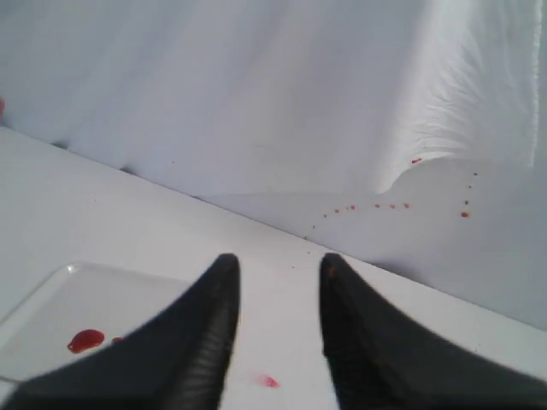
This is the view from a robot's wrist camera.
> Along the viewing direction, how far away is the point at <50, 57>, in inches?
Roughly 33.4 in
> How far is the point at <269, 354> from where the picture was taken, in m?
Roughly 0.526 m
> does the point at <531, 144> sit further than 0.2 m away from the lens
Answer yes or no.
Yes
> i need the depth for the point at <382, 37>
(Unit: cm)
Roughly 53.3 cm
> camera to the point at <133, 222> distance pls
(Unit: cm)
Roughly 74.9 cm
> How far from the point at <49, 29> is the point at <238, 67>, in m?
Roughly 0.414 m
